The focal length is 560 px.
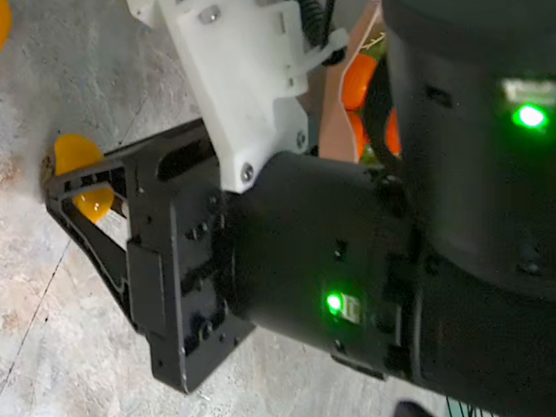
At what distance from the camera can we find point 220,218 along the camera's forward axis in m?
0.185

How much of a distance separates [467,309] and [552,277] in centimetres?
3.3

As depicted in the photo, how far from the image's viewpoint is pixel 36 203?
0.789 ft

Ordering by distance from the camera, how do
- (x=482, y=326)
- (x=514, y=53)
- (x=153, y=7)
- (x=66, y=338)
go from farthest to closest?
1. (x=66, y=338)
2. (x=153, y=7)
3. (x=482, y=326)
4. (x=514, y=53)

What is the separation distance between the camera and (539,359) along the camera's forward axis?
15.0cm

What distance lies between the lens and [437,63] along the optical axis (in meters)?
0.106

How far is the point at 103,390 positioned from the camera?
0.289 m

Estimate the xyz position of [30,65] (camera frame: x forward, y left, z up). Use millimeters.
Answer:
(229, 111, 59)

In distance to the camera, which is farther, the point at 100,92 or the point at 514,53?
the point at 100,92

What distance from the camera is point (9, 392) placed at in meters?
0.238

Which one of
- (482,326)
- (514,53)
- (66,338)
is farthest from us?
(66,338)

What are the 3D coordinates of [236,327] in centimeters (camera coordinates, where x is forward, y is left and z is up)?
(20.1, 1.6, -3.7)

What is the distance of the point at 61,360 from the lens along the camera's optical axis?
26.2 centimetres

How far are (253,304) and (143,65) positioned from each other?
0.526ft

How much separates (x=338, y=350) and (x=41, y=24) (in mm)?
176

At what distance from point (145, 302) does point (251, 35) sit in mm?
87

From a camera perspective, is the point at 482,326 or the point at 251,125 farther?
the point at 251,125

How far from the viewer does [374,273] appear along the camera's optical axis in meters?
0.165

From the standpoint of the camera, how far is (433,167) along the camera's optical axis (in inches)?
4.82

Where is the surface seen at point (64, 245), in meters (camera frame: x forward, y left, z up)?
(0.257, 0.102, -0.018)

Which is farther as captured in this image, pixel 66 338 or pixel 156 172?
pixel 66 338

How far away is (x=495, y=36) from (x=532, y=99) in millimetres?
11

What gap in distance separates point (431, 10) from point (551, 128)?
2.6 centimetres
